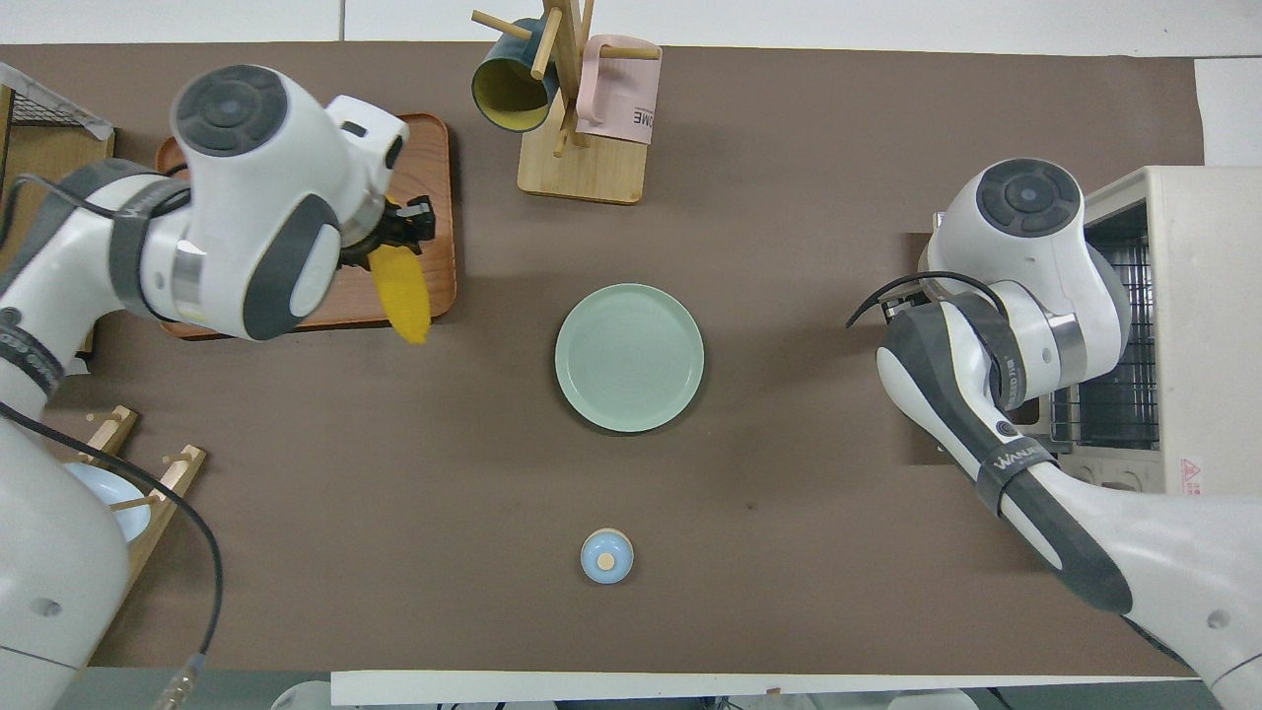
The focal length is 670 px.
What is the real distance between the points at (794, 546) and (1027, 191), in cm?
51.1
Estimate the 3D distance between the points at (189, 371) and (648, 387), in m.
0.579
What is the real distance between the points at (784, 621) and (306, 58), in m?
0.944
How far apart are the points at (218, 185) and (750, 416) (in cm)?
61.8
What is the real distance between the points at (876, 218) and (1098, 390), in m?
0.340
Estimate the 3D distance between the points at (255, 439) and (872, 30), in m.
0.954
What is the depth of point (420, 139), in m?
0.872
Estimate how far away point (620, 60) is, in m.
0.668
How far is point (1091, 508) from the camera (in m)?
0.404
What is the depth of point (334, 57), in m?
0.881
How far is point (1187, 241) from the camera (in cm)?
66.2
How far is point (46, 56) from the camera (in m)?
0.884
